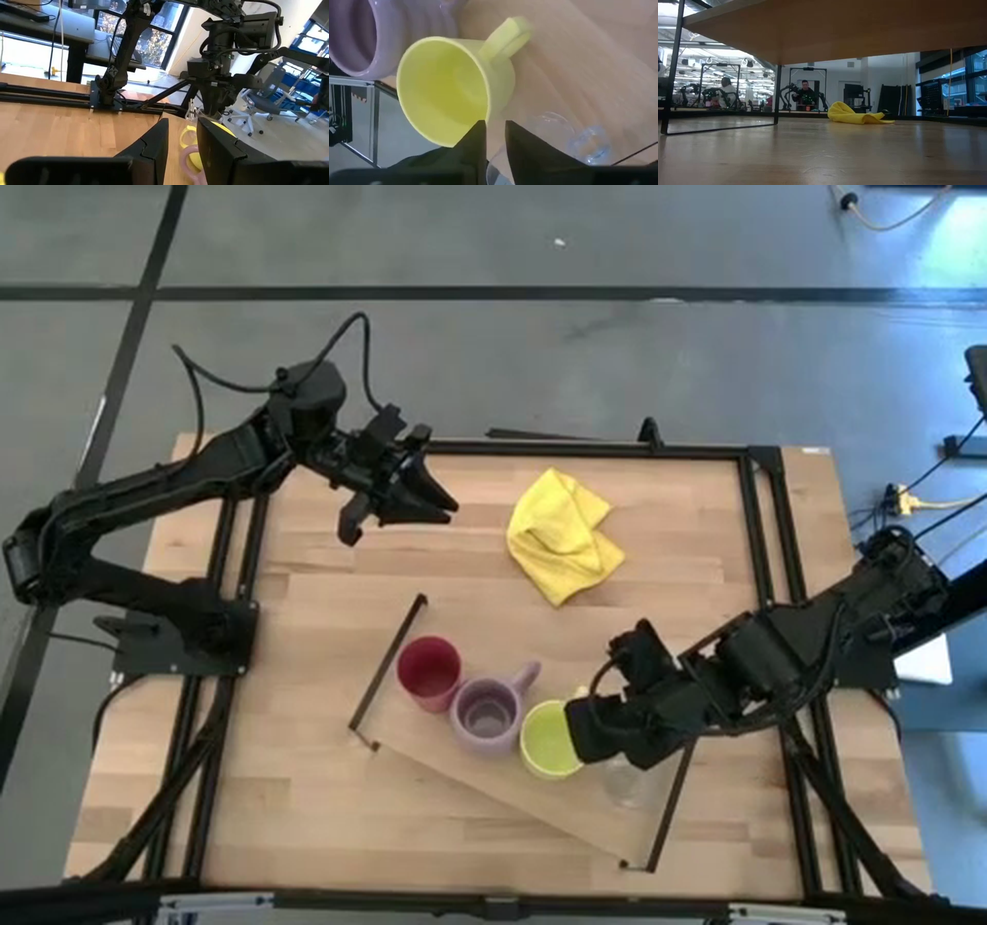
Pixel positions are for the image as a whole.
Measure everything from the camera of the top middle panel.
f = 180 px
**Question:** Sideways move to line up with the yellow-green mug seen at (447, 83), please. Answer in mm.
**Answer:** left: 45 mm

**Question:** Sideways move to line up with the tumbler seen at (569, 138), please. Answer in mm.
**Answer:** right: 87 mm

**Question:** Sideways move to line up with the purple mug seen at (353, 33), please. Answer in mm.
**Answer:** left: 124 mm

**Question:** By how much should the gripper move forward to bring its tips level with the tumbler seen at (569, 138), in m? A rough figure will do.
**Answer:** 0.07 m

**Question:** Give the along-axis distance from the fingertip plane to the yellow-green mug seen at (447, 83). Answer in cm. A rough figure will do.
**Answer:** 9 cm

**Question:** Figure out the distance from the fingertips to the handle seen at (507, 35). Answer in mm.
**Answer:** 64 mm

